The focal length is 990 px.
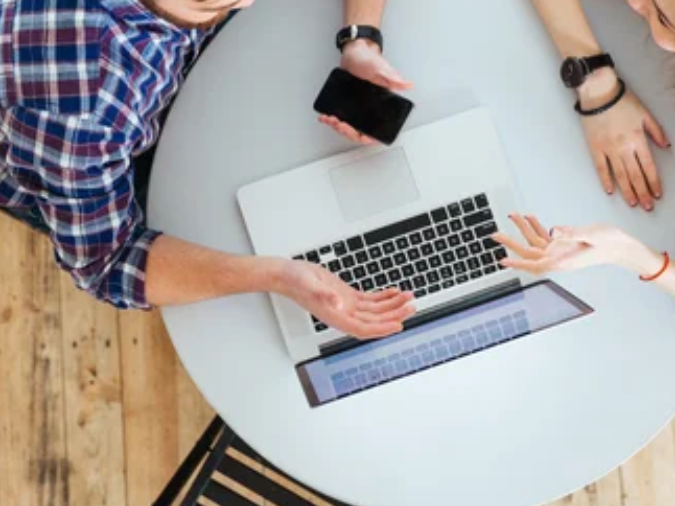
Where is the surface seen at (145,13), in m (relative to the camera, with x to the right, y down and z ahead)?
(-0.25, -0.31, 1.28)

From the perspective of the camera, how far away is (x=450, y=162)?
142cm

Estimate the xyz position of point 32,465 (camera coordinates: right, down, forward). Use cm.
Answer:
(-66, 46, 216)

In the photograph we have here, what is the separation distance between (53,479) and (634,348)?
4.34 feet

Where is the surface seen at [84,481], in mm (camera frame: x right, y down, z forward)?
(-546, 494, 2159)

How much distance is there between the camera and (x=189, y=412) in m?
2.16

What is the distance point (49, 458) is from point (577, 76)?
141 cm

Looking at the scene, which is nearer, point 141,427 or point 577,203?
point 577,203

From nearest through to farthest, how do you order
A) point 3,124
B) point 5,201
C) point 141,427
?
1. point 3,124
2. point 5,201
3. point 141,427

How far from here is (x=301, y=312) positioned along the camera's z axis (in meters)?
1.40

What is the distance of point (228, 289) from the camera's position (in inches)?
54.0

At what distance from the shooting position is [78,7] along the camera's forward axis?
4.13ft

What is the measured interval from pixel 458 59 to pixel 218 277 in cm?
48

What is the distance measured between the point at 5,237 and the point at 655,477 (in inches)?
59.1

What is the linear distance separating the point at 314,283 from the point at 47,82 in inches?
17.2

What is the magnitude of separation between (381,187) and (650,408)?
19.4 inches

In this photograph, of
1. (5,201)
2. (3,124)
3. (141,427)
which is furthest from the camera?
(141,427)

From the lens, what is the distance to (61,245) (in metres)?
1.37

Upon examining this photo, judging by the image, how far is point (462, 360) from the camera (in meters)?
1.42

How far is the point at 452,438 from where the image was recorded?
1.42 meters

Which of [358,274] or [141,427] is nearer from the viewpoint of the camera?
[358,274]

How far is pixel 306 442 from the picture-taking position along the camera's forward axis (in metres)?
1.42
